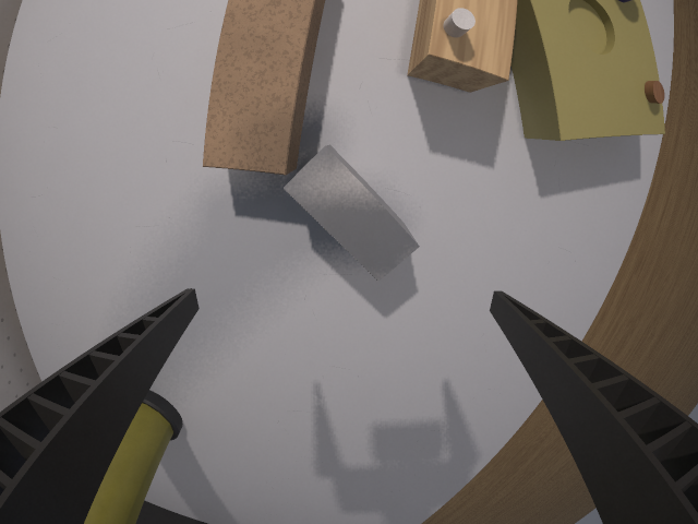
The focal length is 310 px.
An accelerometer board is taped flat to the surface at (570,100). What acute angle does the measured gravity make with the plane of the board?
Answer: about 90°
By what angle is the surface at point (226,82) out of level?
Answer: about 0°
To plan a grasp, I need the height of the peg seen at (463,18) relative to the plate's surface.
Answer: about 16mm
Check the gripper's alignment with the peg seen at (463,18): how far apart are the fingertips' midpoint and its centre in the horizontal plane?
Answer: about 136mm
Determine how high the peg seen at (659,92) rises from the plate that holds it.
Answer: about 10mm
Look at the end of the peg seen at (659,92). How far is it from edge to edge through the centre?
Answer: about 19mm
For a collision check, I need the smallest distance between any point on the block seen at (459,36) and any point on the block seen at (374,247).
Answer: about 78mm
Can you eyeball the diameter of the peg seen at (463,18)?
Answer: about 13mm
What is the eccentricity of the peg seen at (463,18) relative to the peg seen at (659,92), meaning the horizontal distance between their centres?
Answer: about 191mm
